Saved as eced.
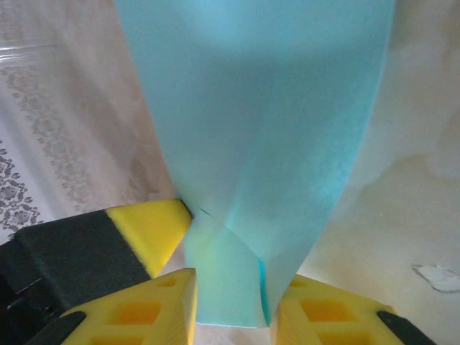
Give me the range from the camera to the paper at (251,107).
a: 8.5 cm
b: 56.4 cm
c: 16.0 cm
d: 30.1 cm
a
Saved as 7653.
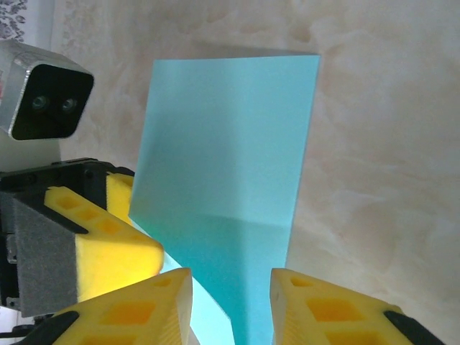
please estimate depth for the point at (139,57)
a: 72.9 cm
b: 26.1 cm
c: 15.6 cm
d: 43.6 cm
b
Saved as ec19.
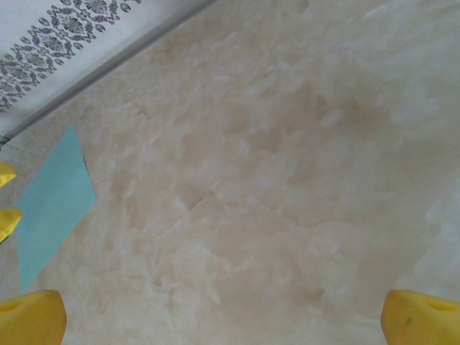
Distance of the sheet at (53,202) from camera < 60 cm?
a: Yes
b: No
a
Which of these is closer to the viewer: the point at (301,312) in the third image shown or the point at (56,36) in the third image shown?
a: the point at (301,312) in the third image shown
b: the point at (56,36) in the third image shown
a
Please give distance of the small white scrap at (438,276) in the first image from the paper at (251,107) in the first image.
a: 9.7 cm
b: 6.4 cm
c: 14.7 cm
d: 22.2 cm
b
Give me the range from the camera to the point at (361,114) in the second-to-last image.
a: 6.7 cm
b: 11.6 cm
b
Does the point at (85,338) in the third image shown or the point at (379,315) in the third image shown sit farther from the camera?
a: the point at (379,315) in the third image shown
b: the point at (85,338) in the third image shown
b
